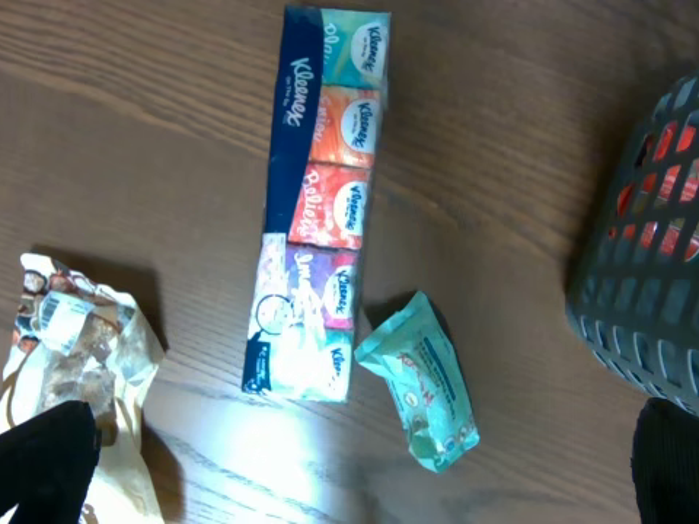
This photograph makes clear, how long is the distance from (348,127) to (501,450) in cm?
28.5

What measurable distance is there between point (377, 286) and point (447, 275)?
5.7cm

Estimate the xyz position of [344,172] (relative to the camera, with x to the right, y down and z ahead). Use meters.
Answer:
(-0.004, -0.060, 0.318)

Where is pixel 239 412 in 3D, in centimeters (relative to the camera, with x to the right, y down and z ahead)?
(-8.9, 12.1, 37.6)

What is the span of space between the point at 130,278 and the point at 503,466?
33.9 centimetres

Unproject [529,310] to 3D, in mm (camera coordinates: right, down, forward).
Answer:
(145, 40, 392)

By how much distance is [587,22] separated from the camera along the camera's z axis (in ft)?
1.280

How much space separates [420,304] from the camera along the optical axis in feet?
1.221

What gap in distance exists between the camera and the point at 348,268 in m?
0.320

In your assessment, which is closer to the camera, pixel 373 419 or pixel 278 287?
pixel 278 287

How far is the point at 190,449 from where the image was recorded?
37.4 centimetres

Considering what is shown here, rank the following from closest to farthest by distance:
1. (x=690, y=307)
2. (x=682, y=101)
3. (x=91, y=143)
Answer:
(x=690, y=307) < (x=682, y=101) < (x=91, y=143)

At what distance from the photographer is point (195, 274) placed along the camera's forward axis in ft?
1.215

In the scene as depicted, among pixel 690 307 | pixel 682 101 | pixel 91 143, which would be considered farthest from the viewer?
pixel 91 143

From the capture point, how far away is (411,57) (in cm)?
38.0

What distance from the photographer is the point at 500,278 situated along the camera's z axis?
389 millimetres

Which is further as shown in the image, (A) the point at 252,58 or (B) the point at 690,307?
(A) the point at 252,58

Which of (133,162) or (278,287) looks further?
(133,162)

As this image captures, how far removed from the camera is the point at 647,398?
1.320 feet

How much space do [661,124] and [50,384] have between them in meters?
0.469

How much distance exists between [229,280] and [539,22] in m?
0.323

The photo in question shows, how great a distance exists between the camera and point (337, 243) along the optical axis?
0.318 m

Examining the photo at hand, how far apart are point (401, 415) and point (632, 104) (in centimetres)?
31.2
